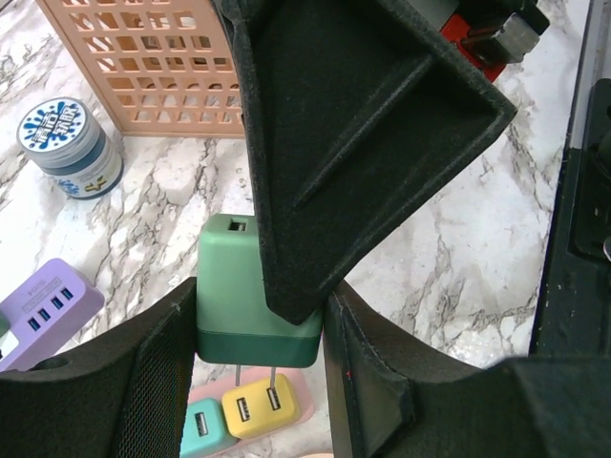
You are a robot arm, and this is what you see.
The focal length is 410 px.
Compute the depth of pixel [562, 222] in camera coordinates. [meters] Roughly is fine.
Roughly 0.35 m from the viewpoint.

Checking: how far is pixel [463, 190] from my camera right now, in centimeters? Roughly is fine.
It's 37 cm away.

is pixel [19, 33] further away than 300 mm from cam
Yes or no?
Yes

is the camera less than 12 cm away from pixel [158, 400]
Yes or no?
Yes

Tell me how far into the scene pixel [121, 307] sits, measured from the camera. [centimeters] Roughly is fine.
I'd estimate 33 cm.

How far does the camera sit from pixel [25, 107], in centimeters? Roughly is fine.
Pixel [25, 107] sits about 45 cm away.

